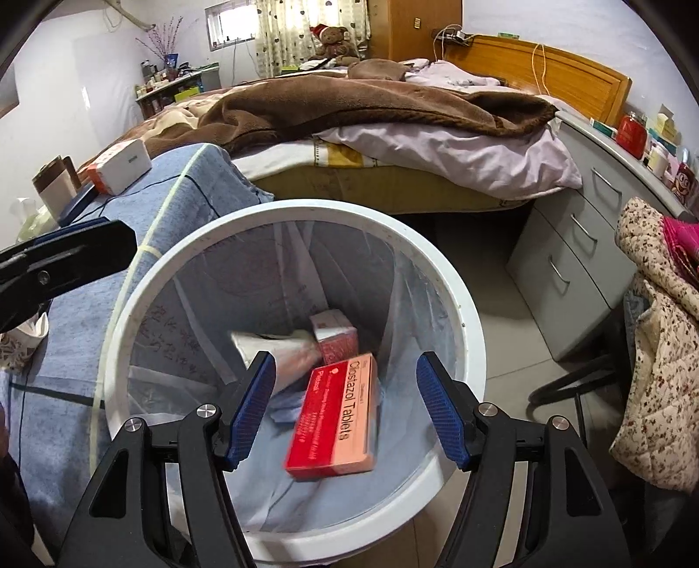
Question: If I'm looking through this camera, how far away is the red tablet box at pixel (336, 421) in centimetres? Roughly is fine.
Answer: 17

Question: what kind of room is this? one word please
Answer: bedroom

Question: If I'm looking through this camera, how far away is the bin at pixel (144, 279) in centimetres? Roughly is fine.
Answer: 17

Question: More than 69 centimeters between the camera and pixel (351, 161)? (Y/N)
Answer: N

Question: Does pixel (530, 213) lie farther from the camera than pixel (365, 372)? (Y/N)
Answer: Y

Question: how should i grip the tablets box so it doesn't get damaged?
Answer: gently by its sides, without crushing it

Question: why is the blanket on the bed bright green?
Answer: it isn't green, the blanket on the bed is brown.

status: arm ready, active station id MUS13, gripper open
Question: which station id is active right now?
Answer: it's MUS13

